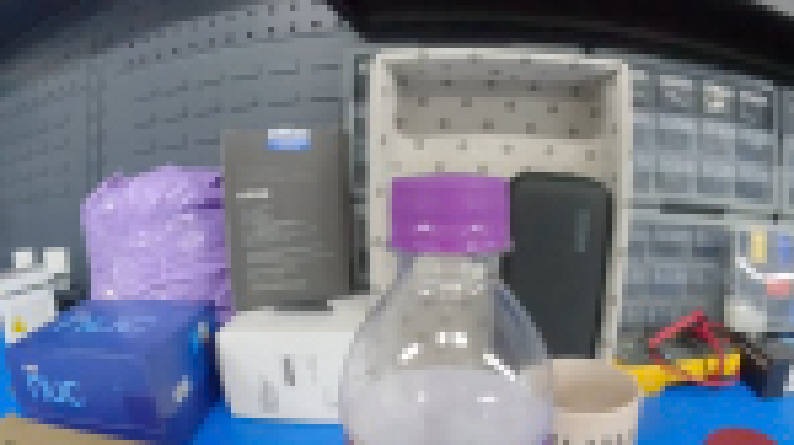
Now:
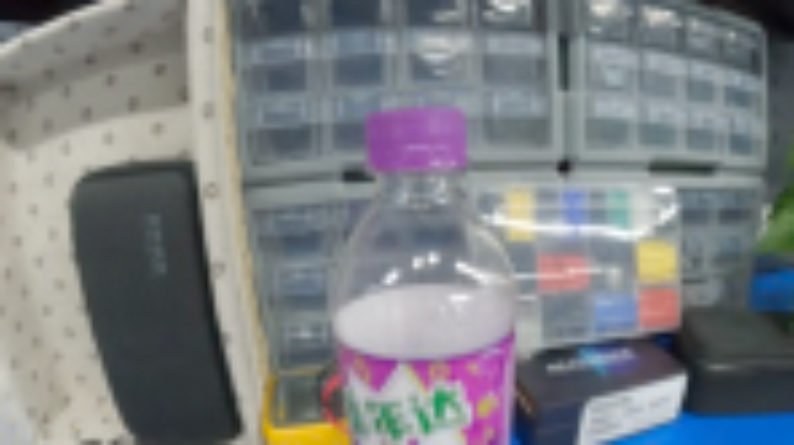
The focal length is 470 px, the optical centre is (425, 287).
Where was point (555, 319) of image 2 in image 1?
[772, 314]
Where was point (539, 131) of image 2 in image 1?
[764, 192]
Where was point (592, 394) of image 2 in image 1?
out of view
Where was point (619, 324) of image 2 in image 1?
out of view
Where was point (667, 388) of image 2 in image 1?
out of view
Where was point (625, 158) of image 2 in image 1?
out of view
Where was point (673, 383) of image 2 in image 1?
out of view
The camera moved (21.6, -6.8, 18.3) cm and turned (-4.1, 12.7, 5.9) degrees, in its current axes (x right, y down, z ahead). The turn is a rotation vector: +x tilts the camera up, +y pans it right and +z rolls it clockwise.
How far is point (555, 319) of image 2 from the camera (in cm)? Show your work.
Same point in image 1: (772, 314)
Lens distortion: too large to triangulate
Depth by eye ≈ 36.7 cm
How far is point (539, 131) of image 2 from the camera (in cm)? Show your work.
Same point in image 1: (764, 192)
Lens distortion: too large to triangulate
Depth by eye ≈ 37.8 cm
